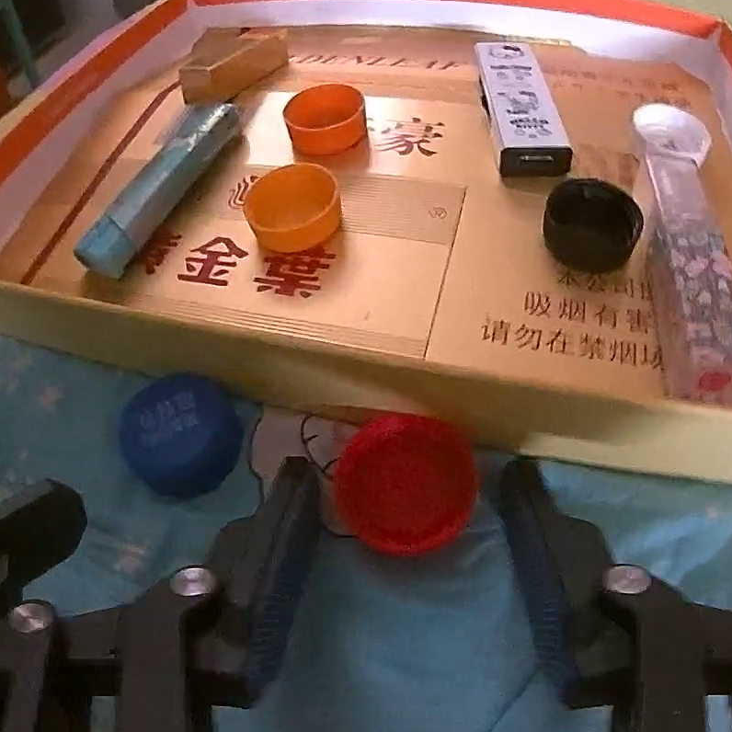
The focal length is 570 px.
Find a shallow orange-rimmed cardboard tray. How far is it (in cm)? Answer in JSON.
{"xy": [438, 303], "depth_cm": 15.7}
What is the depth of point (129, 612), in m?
0.067
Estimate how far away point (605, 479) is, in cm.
12.3
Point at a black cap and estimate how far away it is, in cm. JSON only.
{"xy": [591, 221], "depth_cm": 16.2}
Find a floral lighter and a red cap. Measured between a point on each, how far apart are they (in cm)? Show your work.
Floral lighter: pixel (709, 353), depth ≈ 12.1 cm
Red cap: pixel (407, 469), depth ≈ 11.9 cm
Difference across the image ≈ 7.5 cm
Depth difference = 12.1 - 11.9 = 0.2 cm
Distance = √(difference across the image² + depth difference²) = √(7.5² + 0.2²) = 7.5 cm
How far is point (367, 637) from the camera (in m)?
0.105
